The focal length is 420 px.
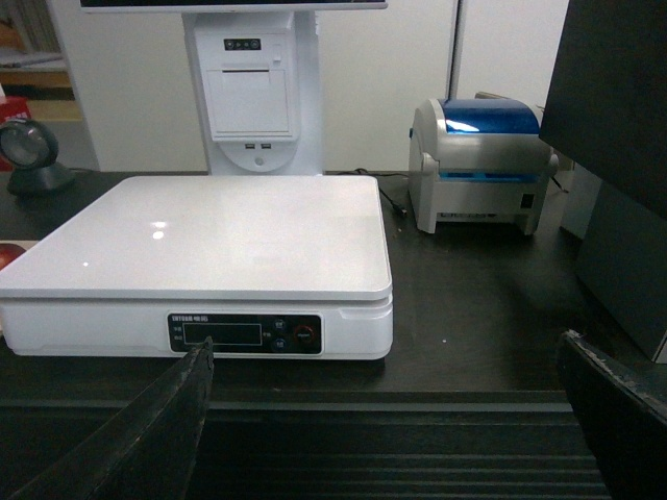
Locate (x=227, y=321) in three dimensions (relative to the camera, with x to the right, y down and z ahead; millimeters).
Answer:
(-98, 52, 363)

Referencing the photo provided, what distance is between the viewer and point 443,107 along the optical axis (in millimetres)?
600

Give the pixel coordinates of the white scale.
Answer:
(207,241)

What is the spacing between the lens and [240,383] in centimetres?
37.2

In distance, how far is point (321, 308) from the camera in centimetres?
36.4

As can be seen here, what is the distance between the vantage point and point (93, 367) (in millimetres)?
387

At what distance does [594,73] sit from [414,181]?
306mm

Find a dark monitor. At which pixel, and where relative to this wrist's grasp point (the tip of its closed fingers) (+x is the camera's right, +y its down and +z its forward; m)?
(615, 157), offset (0.227, -0.113, 0.265)

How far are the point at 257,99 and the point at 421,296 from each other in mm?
347

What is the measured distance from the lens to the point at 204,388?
0.095m

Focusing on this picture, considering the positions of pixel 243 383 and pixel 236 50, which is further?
pixel 236 50

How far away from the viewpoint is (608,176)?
15.17 inches

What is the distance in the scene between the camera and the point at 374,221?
48.1 cm

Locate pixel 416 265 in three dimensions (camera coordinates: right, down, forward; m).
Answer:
(0.097, 0.005, 0.556)

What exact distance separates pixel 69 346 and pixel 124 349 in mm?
51

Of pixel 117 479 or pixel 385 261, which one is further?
pixel 385 261

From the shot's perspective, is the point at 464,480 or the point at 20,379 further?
the point at 464,480

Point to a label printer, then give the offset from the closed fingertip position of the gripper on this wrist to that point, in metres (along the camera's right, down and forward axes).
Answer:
(480, 161), offset (0.178, -0.157, 0.470)

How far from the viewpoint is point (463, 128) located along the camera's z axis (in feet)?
1.851

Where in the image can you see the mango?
(9, 254)

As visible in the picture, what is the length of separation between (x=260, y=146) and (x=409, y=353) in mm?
394
